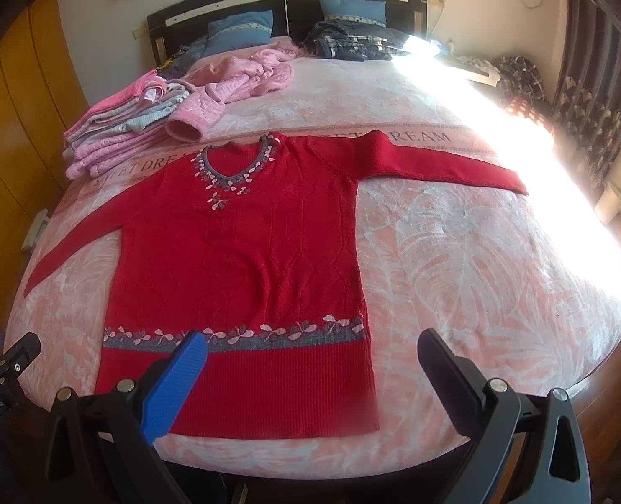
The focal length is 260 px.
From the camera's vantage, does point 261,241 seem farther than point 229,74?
No

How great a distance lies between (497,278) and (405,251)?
0.152 metres

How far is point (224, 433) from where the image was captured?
0.713 feet

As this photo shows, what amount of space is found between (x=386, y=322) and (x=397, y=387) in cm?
8.0

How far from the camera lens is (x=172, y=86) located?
582 millimetres

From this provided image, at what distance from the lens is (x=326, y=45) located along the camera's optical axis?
0.975 metres

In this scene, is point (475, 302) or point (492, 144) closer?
point (475, 302)

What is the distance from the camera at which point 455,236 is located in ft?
1.163

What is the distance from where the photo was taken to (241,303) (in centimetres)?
31.5

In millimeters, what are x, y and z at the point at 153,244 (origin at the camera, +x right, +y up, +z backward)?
(-266, 14, -378)

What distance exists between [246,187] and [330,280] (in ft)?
0.767

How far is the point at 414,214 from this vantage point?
15.06 inches

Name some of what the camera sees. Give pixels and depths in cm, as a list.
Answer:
- red knitted sweater [245,254]: 35.3 cm

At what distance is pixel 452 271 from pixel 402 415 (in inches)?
8.09

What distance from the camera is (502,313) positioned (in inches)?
10.69

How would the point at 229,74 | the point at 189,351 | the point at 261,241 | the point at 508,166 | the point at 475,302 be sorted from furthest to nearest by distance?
the point at 229,74, the point at 508,166, the point at 261,241, the point at 475,302, the point at 189,351

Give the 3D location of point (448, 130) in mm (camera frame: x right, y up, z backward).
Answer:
(362, 325, -550)

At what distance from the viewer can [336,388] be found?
0.246m
